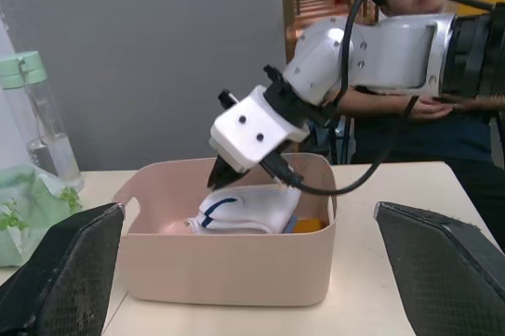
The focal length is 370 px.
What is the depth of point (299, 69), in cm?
29.8
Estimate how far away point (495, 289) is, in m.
0.060
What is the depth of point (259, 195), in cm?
41.3
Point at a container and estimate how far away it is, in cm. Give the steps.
Pixel: (22, 76)
Opposite edges: (19, 131), (59, 116)
Size in the image = √((59 - 19)² + (131 - 116)²) = 43 px
Real size ≈ 7.0 cm
Distance from the camera = focal length × real size / size in the image = 370 × 7.0 / 43 = 60.2 cm
